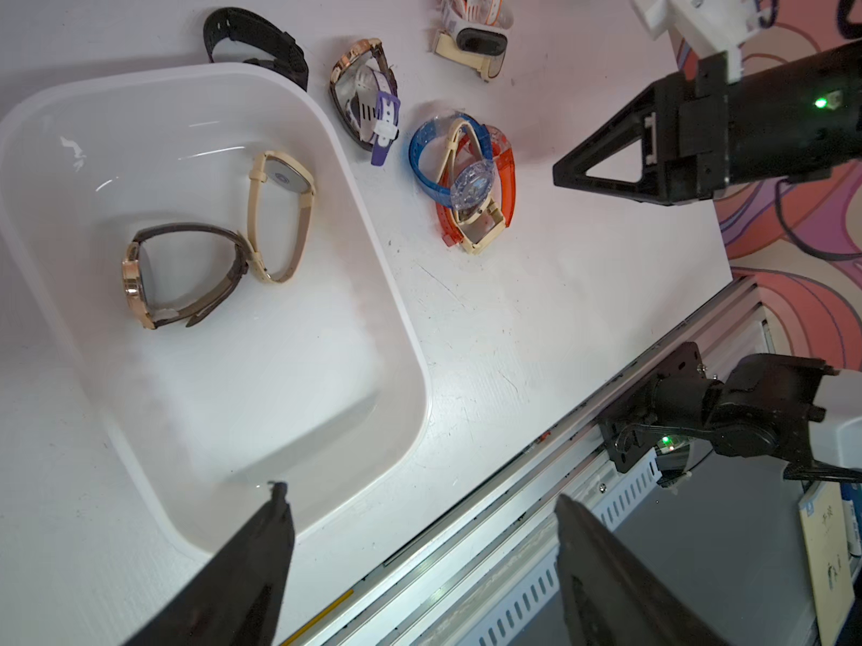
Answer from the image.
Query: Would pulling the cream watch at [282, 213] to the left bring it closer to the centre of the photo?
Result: no
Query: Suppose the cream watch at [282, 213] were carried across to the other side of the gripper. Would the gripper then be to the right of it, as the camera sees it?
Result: no
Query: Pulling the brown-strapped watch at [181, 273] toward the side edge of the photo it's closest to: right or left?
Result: left
